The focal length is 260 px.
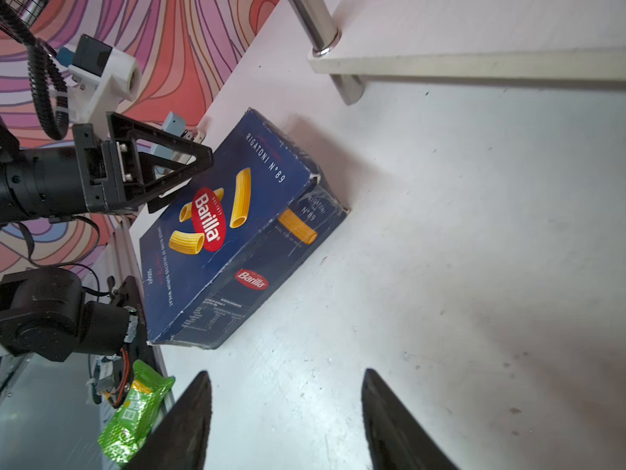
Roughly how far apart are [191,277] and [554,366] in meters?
0.240

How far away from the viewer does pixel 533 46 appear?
149 millimetres

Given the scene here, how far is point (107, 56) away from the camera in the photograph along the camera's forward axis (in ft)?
0.696

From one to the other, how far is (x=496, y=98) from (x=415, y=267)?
0.450ft

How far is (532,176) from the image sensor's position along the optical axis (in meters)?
0.186

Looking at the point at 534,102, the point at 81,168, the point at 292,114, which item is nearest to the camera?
the point at 81,168

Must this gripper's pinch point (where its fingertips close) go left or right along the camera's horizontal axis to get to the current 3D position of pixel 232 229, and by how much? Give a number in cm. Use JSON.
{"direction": "left", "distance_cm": 5.7}

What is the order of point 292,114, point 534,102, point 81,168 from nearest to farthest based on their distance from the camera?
point 81,168 < point 534,102 < point 292,114

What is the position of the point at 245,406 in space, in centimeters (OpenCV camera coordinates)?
(-6.0, 14.0, 22.5)

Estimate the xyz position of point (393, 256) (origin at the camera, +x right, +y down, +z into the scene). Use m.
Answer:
(0.060, 0.016, 0.209)

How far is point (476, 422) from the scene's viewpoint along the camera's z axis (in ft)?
0.507

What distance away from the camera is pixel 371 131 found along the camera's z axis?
0.886ft

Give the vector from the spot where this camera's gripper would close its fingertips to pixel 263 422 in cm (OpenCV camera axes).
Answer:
(-2.9, 9.3, 11.8)

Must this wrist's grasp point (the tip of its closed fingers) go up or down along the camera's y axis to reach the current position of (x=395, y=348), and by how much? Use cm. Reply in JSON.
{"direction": "down", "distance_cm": 2.2}

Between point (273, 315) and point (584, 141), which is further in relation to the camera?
point (273, 315)

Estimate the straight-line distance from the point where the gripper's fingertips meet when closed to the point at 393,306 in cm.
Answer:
12.4

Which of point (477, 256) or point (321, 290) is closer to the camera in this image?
point (477, 256)

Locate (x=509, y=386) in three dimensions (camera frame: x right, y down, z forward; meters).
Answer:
(0.103, 0.075, 0.154)

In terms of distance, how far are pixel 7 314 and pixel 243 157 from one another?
285 mm

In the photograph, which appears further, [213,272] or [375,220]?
[375,220]

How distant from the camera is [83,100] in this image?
8.18 inches

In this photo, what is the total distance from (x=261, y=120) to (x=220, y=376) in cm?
24.0

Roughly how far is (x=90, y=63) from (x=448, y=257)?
12.78 inches

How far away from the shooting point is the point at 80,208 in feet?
0.673

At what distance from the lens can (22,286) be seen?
25.6 cm

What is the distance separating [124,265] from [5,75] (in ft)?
1.130

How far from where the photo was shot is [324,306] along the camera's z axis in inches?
8.80
